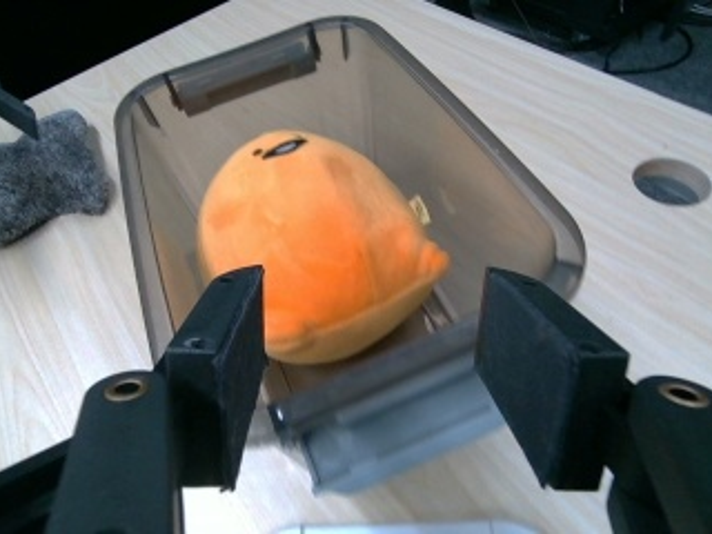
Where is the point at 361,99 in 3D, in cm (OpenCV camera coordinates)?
(0.3, -11.3, 32.5)

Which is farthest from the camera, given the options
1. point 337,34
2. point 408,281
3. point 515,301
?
point 337,34

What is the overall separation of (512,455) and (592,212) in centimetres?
18.7

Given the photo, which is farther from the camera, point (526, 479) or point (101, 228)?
point (101, 228)

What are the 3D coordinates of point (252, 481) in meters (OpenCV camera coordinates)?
(-0.058, 0.119, 0.264)

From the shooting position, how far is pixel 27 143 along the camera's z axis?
1.416 feet

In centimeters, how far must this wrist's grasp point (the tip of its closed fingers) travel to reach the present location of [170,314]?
9.9

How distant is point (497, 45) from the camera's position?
0.493 meters

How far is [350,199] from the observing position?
243 millimetres

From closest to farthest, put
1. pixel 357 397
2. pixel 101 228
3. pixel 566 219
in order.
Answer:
pixel 357 397
pixel 566 219
pixel 101 228

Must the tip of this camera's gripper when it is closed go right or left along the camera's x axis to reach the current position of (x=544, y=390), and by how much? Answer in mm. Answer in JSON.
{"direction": "right", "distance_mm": 28}

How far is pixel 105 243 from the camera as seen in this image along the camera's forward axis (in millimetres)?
385

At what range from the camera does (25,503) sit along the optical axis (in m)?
0.058

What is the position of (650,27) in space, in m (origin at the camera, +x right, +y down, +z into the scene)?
(0.963, -0.785, 1.641)

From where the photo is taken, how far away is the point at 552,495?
24.9 centimetres

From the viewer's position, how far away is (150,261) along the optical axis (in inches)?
7.76

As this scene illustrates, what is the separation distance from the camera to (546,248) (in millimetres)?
188

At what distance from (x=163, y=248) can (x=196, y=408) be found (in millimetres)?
162

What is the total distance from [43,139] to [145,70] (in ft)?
0.523

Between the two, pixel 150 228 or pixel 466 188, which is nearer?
pixel 150 228

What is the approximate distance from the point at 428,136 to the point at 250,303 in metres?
0.199

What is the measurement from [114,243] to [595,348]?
39.1 cm

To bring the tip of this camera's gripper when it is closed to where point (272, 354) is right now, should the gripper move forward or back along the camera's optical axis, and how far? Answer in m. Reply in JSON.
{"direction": "forward", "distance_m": 0.112}

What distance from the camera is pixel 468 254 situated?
27.2cm

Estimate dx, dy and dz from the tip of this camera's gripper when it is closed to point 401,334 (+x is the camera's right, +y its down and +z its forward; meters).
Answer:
(0.027, 0.036, 0.194)

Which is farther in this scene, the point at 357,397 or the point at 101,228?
the point at 101,228

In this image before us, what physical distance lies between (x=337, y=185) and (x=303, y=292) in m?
0.059
